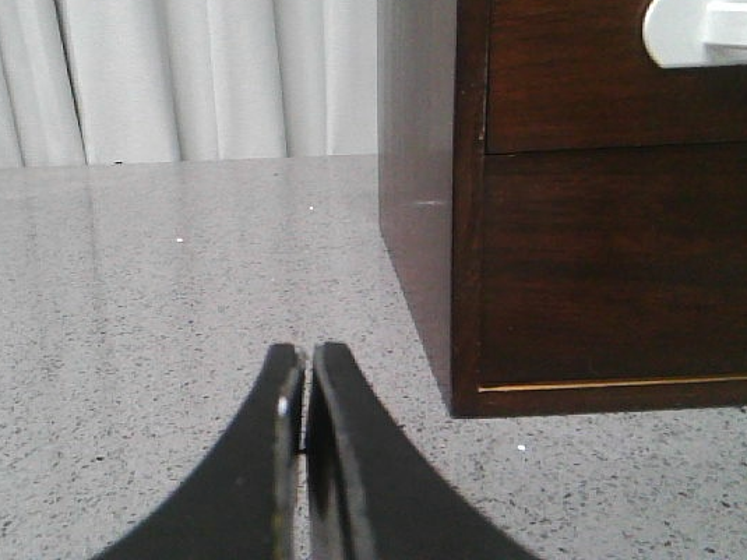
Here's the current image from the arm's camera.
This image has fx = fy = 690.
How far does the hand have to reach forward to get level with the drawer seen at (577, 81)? 0.160 meters
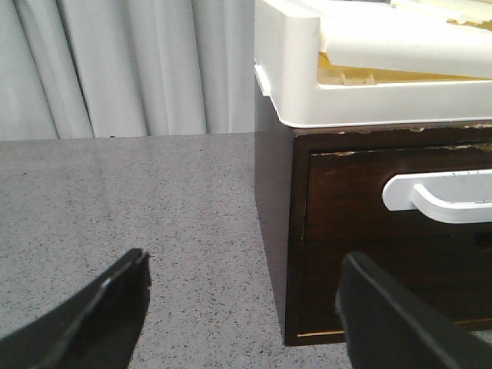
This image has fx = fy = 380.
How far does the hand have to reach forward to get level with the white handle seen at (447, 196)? 0.153 meters
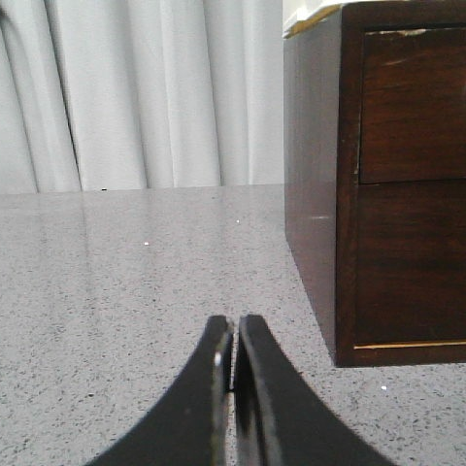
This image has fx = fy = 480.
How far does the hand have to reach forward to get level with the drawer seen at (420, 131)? 0.161 meters
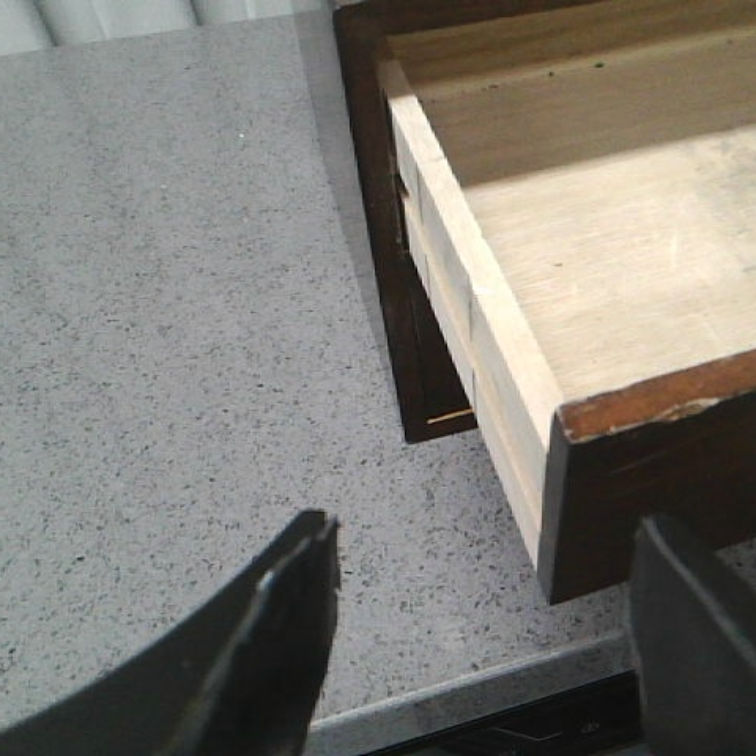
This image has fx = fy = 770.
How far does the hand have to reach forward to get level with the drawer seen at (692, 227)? 0.195 meters
